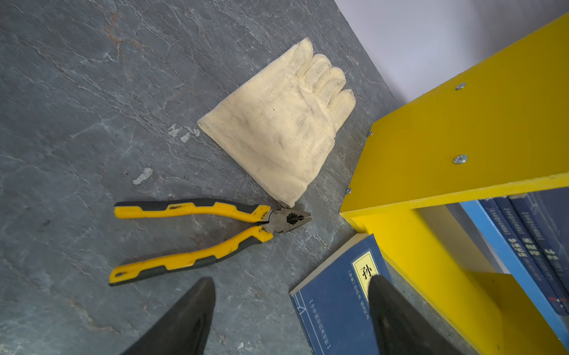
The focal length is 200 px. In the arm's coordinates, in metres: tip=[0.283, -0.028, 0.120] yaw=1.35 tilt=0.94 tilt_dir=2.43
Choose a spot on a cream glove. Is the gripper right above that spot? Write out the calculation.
Cream glove: at (275, 123)
Where the gripper would land: (219, 270)
Error right in the image ~ 0.050 m
Error up in the image ~ 0.155 m
Image right, in the arm's axes = (cos(yaw), sin(yaw)) = (cos(1.35), sin(1.35)) = (0.219, 0.976)
Image up, in the arm's axes = (-sin(yaw), cos(yaw)) = (-0.976, 0.219)
Move = error right * image right + error up * image up = 0.050 * (0.219, 0.976) + 0.155 * (-0.976, 0.219) = (-0.140, 0.083) m
New position = tip + move = (0.283, -0.028) + (-0.140, 0.083) = (0.143, 0.055) m
Distance to move = sqrt((-0.140)**2 + 0.083**2) = 0.163 m
Lined up (within 0.02 m)? 0.163 >= 0.02, so no
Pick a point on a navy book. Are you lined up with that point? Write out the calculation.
Navy book: at (329, 297)
Where the gripper would land: (219, 270)
Error right in the image ~ 0.119 m
Error up in the image ~ -0.031 m
Image right, in the arm's axes = (cos(yaw), sin(yaw)) = (cos(1.35), sin(1.35)) = (0.219, 0.976)
Image up, in the arm's axes = (-sin(yaw), cos(yaw)) = (-0.976, 0.219)
Move = error right * image right + error up * image up = 0.119 * (0.219, 0.976) + (-0.031) * (-0.976, 0.219) = (0.056, 0.109) m
New position = tip + move = (0.283, -0.028) + (0.056, 0.109) = (0.339, 0.081) m
Distance to move = sqrt(0.056**2 + 0.109**2) = 0.123 m
Lined up (within 0.02 m)? 0.123 >= 0.02, so no
